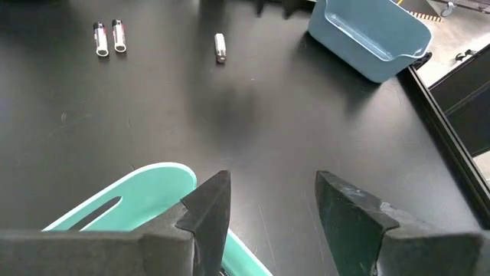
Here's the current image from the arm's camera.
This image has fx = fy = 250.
- To tow the teal bin @ 154,187 further from the centre of the photo, which side of it should the rope be tied to, right or left?
A) left
B) right
- A)
- Which side of centre, right or left, is the only one the part of the teal bin @ 154,187 is absent from?
A) left
B) right
- B)
